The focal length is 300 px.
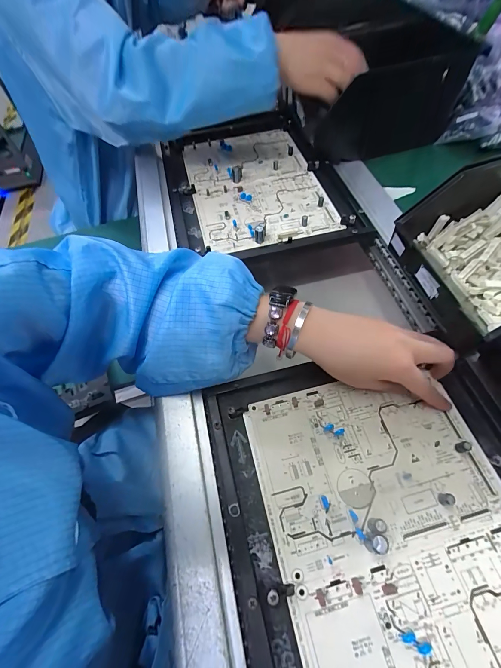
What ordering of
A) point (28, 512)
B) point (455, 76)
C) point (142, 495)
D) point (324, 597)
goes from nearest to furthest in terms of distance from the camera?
point (28, 512) → point (324, 597) → point (142, 495) → point (455, 76)

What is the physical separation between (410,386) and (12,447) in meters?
0.31

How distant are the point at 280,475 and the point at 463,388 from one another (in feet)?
0.65

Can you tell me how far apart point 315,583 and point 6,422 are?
25.1cm

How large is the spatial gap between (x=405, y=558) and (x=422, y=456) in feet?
0.27

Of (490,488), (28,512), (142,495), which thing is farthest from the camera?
(142,495)

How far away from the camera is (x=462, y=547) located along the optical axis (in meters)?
0.23

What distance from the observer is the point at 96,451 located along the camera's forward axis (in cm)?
43.4

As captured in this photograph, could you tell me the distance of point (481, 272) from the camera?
0.33 metres

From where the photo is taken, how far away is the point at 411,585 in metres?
0.22

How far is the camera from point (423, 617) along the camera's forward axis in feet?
0.70

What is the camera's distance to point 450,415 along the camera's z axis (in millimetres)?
283

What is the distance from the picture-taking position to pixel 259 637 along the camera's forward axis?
0.696ft

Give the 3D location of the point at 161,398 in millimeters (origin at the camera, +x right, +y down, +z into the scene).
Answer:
(-86, 63, 292)

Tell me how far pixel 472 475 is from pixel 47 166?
919 millimetres

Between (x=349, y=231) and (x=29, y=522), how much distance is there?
44.2cm

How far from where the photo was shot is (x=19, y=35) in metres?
0.45

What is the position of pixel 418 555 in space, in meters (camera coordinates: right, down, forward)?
(0.130, 0.171, 0.232)

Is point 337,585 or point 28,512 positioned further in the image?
point 337,585

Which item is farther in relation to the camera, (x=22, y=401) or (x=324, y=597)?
(x=22, y=401)

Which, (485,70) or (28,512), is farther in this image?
(485,70)

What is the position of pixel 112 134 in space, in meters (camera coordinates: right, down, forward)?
(-0.223, -0.322, 0.483)

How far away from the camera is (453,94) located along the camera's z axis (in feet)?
1.49
